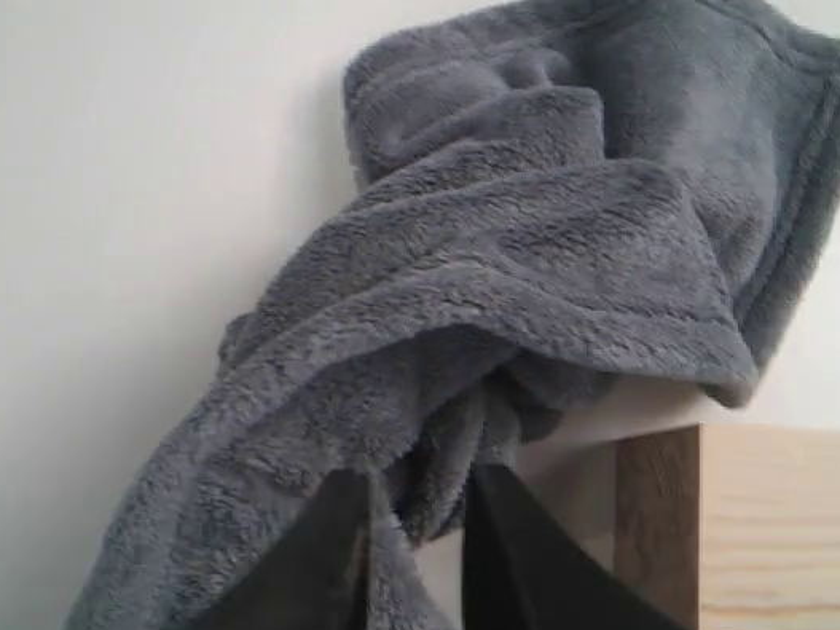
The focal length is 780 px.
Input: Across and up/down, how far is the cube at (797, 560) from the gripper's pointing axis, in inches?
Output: Right: 4.1 inches, down: 2.3 inches
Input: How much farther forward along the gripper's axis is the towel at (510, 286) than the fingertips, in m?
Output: Roughly 0.084 metres
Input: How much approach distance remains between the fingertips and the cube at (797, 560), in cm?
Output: Roughly 8.0 centimetres
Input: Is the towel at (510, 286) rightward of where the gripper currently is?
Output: Yes
